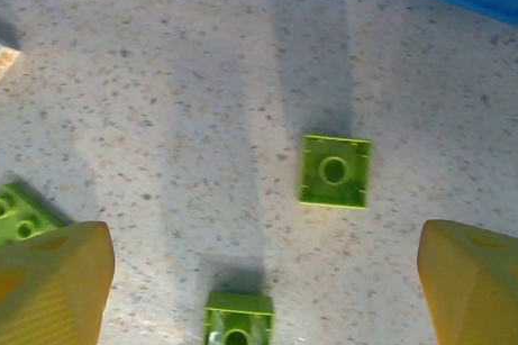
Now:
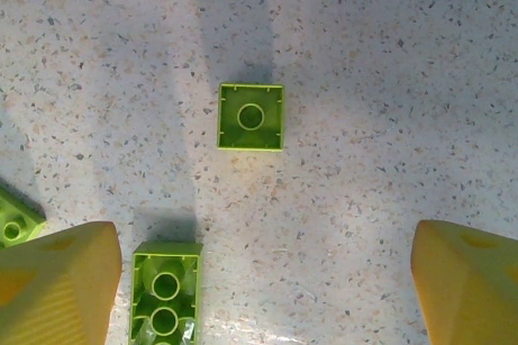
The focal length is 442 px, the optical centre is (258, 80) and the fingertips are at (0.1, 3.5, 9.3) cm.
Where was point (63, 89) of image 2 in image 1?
[133, 125]
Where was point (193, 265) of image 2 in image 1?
[265, 323]
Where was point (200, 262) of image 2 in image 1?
[271, 319]
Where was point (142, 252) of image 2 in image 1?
[214, 307]
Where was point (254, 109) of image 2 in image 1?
[338, 163]
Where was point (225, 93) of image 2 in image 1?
[309, 145]
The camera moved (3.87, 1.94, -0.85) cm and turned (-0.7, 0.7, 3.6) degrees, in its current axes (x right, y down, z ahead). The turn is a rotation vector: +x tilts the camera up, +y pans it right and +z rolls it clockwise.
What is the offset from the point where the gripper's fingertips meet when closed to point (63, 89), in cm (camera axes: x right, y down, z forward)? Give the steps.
Same point in image 1: (133, 125)
Lens distortion: small
With the camera's turn undone = (133, 125) rotated by (0.7, -0.7, -3.6) degrees = (130, 128)
Shift in x = 130 - 63 = 67 px
Pixels from centre = 130 - 258 = -128 px
Depth = (focal length * move right - pixels from centre * move ahead) / shift = (442 * 3.87 - (-128) * (-0.85)) / 67 = (1710.54 - 108.8) / 67 = 1601.74 / 67 = 23.9 cm
Right of the camera ~ -10.7 cm
Down from the camera ~ 0.5 cm
From the fingertips = (right, down, depth) - fingertips = (-10.7, 0.5, 23.9) - (0.1, 3.5, 9.3) = (-10.8, -3.0, 14.6) cm
Between the fingers? no
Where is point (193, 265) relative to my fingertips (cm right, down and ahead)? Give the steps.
Same point in image 1: (265, 323)
Lens distortion: small
With the camera's turn undone = (265, 323) rotated by (0.7, -0.7, -3.6) degrees = (275, 315)
Shift in x = 275 - 193 = 82 px
Pixels from centre = 275 - 258 = 17 px
Depth = (focal length * move right - pixels from centre * move ahead) / shift = (442 * 3.87 - 17 * (-0.85)) / 82 = (1710.54 - (-14.45)) / 82 = 1724.99 / 82 = 21.0 cm
Right of the camera = (x - centre x) * depth / focal length = (193 - 258) * 21.0 / 442 = -3.1 cm
Down from the camera = (y - centre y) * depth / focal length = (265 - 80) * 21.0 / 442 = 8.8 cm
From the fingertips = (right, down, depth) - fingertips = (-3.1, 8.8, 21.0) - (0.1, 3.5, 9.3) = (-3.2, 5.3, 11.7) cm
Between the fingers? no
